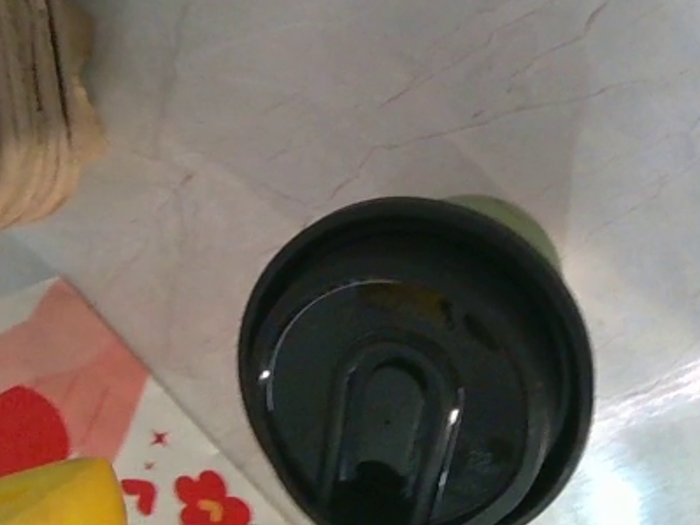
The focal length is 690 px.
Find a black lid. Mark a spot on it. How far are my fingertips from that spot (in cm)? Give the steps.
Where the fingertips would meet: at (462, 492), depth ≈ 9.3 cm
Black lid: at (414, 353), depth ≈ 14.9 cm
Forward = object depth − fingertip depth = 14.9 − 9.3 = 5.6 cm
Right of the fingertips ≈ -0.9 cm
Down from the fingertips ≈ -0.9 cm
Total distance = √(forward² + right² + down²) = √(5.6² + (-0.9)² + (-0.9)²) = 5.7 cm
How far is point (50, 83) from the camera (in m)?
0.232
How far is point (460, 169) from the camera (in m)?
0.264
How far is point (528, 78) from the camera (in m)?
0.252
